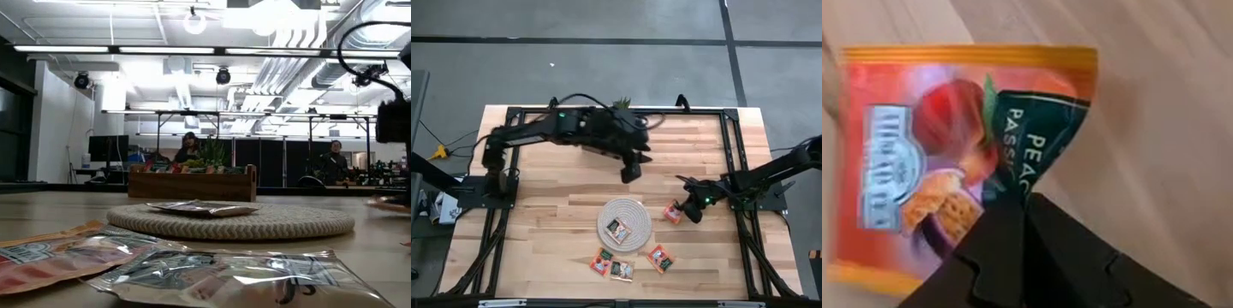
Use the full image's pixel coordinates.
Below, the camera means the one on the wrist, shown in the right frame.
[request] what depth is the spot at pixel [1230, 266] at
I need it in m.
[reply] Roughly 0.097 m from the viewpoint.
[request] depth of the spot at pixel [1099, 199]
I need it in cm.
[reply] About 10.9 cm.
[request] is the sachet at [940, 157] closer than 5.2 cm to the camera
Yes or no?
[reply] no
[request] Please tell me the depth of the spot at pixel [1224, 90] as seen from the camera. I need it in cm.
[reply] Close to 10.0 cm.
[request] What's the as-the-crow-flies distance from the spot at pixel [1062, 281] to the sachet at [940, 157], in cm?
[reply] Around 5.6 cm.
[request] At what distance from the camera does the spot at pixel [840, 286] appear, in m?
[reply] It's 0.140 m away.
